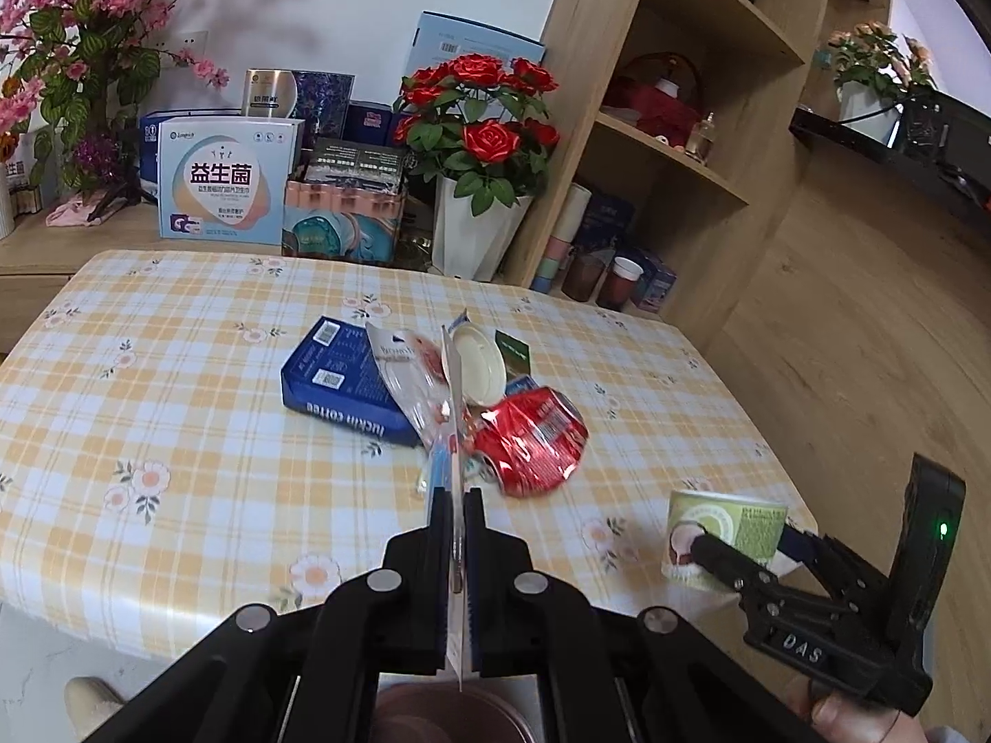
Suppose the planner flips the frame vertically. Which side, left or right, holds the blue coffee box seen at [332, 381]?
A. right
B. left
B
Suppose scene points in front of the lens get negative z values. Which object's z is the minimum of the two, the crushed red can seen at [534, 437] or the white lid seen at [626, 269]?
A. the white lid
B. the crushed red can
A
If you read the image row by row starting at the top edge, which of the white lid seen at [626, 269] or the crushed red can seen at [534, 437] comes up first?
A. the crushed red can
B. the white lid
B
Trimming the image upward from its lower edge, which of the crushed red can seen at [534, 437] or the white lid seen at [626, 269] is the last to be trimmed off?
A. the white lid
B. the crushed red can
A
